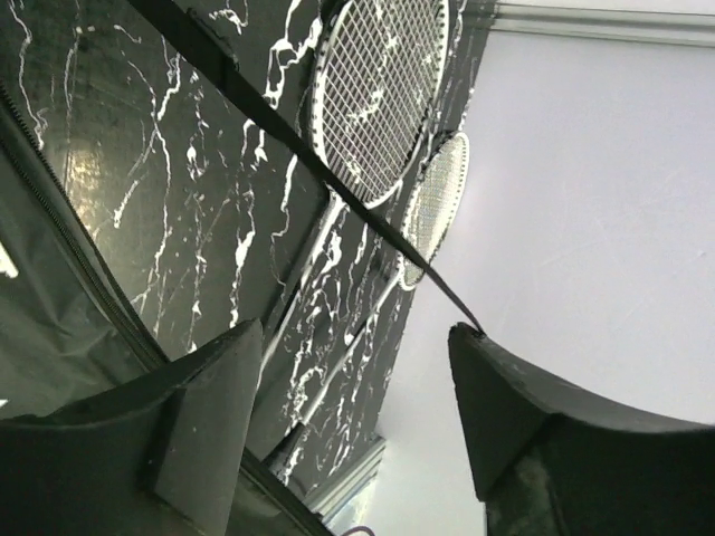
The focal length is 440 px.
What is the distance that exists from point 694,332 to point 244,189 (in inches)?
23.59

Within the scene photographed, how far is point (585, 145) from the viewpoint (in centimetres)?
60.3

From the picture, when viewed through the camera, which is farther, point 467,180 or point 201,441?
point 467,180

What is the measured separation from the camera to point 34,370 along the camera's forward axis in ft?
0.715

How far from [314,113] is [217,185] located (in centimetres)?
9.7

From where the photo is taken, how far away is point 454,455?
75.5 cm

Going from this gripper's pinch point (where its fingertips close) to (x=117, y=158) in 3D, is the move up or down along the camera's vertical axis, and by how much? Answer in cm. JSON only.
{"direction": "up", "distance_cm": 7.7}

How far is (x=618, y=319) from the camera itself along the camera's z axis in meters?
0.608

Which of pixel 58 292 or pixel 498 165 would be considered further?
pixel 498 165

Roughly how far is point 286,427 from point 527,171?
19.27 inches

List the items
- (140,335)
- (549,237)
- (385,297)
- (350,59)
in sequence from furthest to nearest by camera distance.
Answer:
(549,237) → (385,297) → (350,59) → (140,335)

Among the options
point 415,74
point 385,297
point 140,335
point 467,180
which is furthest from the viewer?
point 467,180

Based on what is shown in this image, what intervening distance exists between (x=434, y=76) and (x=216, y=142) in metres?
0.306

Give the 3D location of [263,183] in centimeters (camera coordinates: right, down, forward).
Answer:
(-6.9, -6.4, 31.3)

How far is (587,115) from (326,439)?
565mm

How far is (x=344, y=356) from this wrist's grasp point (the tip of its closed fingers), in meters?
0.390

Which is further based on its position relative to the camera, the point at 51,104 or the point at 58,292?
the point at 58,292

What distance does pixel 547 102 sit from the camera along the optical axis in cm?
62.0

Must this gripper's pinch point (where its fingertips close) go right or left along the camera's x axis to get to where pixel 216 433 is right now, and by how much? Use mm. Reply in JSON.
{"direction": "left", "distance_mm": 32}

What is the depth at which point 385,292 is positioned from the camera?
56.7 cm

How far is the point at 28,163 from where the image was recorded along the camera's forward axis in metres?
0.187

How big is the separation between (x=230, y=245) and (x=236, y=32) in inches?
5.26

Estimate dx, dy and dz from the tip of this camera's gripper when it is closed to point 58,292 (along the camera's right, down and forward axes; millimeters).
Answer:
(-148, -9, 66)

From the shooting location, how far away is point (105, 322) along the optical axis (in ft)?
0.796

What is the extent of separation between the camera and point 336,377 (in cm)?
53.1

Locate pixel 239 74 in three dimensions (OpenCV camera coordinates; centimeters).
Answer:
(-7.3, -12.1, 26.4)

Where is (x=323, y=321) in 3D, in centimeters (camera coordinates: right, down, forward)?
(-3.7, 5.1, 45.6)
